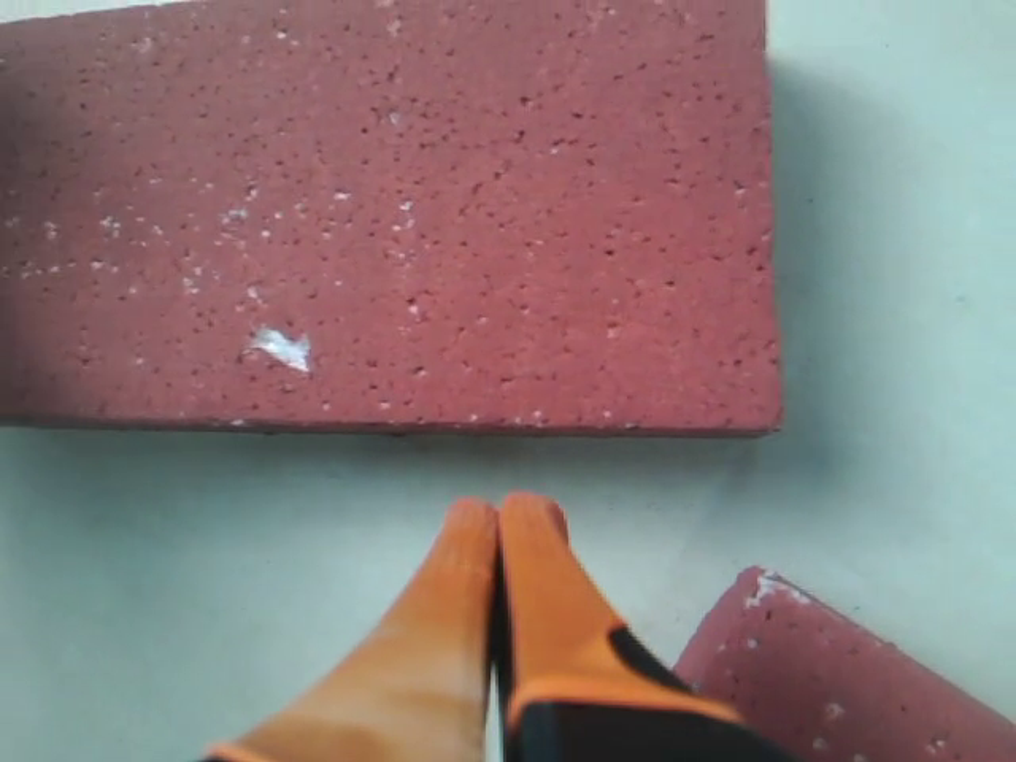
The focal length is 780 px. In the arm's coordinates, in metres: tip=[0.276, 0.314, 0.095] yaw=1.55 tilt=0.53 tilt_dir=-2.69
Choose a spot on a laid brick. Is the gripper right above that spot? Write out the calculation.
Laid brick: pixel (842, 665)
Going straight down, the gripper lands at: (594, 502)
Gap right in the image ≈ 0.057 m
Gap up in the image ≈ -0.027 m
Image right, in the arm's axes = (cos(yaw), sin(yaw)) = (cos(1.55), sin(1.55)) = (0.021, 1.000)
Image up, in the arm's axes = (-sin(yaw), cos(yaw)) = (-1.000, 0.021)
Move = gap right × image right + gap up × image up = 0.057 × (0.021, 1.000) + (-0.027) × (-1.000, 0.021) = (0.028, 0.056) m
Goal = tip + move = (0.276, 0.314) + (0.028, 0.056) = (0.304, 0.370) m
Distance to move = √(0.028² + 0.056²) = 0.063 m
Lined up (within 0.02 m)? 0.063 ≥ 0.02, so no
